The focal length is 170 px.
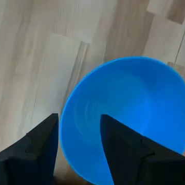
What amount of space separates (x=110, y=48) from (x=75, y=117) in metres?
0.079

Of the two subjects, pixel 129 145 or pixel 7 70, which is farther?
pixel 7 70

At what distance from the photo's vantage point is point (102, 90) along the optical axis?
0.172m

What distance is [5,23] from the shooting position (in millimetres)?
144

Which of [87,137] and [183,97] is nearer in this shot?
[183,97]

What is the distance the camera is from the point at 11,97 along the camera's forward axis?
15.8 cm

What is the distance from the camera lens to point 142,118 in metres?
0.190

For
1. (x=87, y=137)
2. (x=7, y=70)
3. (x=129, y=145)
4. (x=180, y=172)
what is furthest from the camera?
(x=87, y=137)

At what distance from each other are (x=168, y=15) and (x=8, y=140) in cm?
21.5

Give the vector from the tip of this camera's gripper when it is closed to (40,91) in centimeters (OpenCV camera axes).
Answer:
(-4.6, -2.1, 5.6)

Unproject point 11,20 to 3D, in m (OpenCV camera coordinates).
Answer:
(-0.075, -0.067, 0.145)

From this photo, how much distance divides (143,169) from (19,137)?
0.144 meters

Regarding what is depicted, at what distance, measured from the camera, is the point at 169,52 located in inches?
7.71

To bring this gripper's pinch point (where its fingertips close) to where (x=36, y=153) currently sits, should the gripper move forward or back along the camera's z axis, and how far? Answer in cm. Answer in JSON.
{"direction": "back", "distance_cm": 5.4}

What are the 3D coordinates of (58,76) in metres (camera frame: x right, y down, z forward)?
(-0.035, -0.017, 0.167)

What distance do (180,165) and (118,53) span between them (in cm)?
14.5

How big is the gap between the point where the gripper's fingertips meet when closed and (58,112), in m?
0.072

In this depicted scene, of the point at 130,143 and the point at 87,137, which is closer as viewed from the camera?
the point at 130,143

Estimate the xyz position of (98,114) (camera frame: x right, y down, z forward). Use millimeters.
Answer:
(6, 23, 179)

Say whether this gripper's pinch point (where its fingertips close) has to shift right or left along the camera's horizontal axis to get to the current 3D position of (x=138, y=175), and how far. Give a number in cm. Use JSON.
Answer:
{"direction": "right", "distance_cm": 2.4}

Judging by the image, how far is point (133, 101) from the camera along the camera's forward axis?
185 mm

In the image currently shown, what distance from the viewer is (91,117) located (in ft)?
0.580

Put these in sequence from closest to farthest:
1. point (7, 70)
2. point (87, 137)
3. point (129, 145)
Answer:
1. point (129, 145)
2. point (7, 70)
3. point (87, 137)

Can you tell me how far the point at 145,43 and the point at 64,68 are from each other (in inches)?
3.52

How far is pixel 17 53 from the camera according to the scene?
0.152 m

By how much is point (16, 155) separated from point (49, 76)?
11.9 centimetres

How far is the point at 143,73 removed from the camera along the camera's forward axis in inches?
6.54
